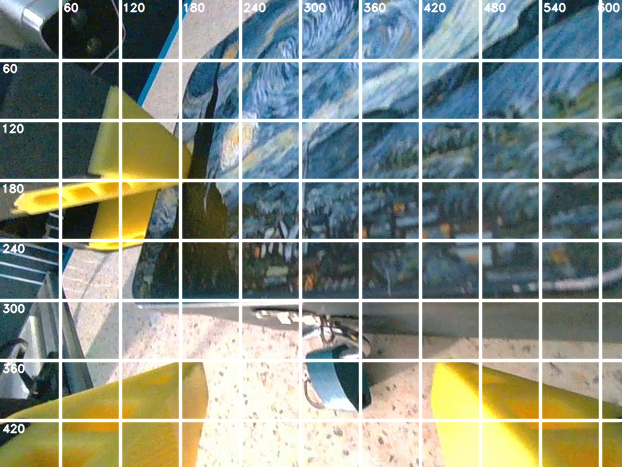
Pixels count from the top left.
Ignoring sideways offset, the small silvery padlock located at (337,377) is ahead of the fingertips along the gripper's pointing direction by 0.031 m.
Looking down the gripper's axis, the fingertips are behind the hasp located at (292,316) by 0.022 m.
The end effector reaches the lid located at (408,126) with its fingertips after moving 0.020 m to the right, 0.057 m up and 0.019 m forward.
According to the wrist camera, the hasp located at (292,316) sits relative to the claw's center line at 0.002 m up.
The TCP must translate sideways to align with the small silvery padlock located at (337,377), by 0.007 m to the right.
